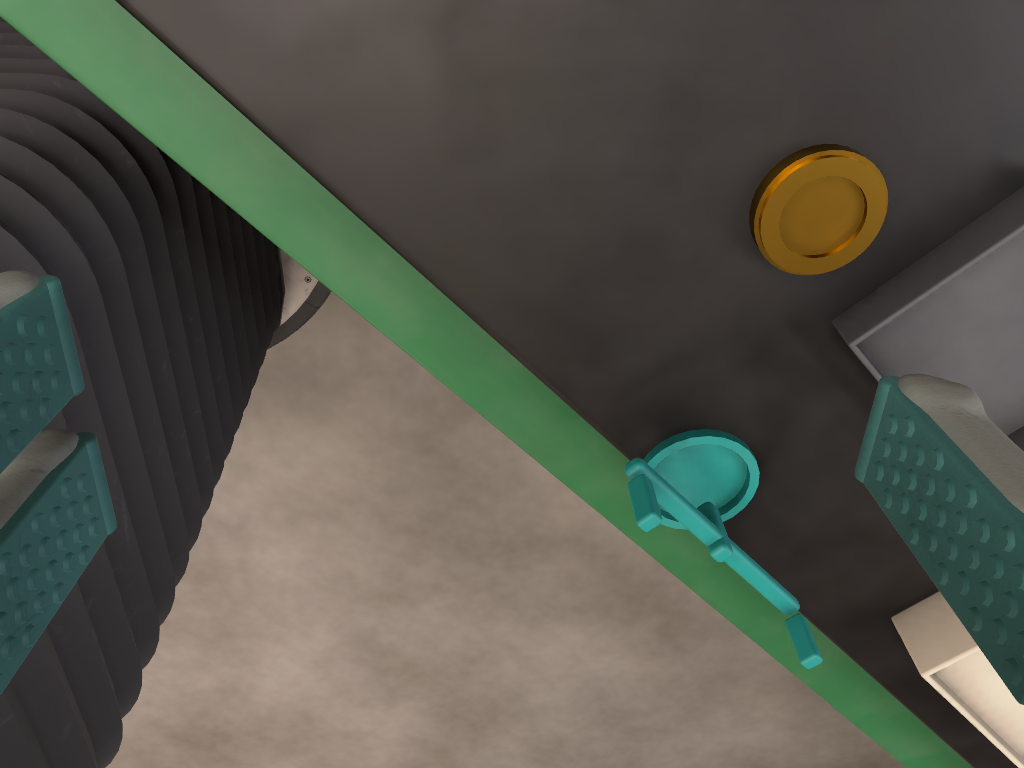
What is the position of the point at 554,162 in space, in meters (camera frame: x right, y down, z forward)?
(0.018, -0.094, 0.359)

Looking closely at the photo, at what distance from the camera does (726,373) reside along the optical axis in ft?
1.389

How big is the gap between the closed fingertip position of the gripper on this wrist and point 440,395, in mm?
1327

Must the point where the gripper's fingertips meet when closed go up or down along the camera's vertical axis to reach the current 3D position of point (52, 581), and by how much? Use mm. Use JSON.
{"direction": "down", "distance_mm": 23}

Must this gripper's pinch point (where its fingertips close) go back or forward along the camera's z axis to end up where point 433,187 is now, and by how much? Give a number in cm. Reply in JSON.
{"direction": "forward", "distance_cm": 23.0}

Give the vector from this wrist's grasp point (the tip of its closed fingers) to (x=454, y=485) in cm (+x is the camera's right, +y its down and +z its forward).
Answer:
(-10.2, 18.3, 143.6)

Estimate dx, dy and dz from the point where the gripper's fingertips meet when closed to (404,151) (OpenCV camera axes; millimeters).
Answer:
(-41, -102, 221)

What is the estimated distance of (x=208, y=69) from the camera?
332 mm

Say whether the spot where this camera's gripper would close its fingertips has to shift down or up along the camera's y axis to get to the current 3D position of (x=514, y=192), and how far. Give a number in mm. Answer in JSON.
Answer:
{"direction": "up", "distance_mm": 88}

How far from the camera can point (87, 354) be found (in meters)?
0.529

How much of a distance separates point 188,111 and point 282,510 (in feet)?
4.197

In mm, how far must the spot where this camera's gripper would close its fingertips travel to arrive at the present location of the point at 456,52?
242

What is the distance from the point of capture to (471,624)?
178.4cm

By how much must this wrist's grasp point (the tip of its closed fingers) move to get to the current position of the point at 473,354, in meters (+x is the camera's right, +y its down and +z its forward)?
(-0.017, -0.021, 0.337)

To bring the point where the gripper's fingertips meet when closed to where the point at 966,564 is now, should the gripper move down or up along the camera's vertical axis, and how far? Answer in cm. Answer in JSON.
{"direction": "down", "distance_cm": 1.8}

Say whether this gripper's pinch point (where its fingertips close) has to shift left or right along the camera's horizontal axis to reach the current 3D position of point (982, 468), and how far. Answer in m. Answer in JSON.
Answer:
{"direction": "right", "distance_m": 0.064}

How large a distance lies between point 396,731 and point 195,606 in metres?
0.581

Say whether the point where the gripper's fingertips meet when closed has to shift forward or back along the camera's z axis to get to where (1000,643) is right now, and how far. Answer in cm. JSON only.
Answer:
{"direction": "back", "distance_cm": 3.3}

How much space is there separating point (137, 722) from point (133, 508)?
1.590 meters

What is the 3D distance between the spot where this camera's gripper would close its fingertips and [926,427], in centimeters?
6.3
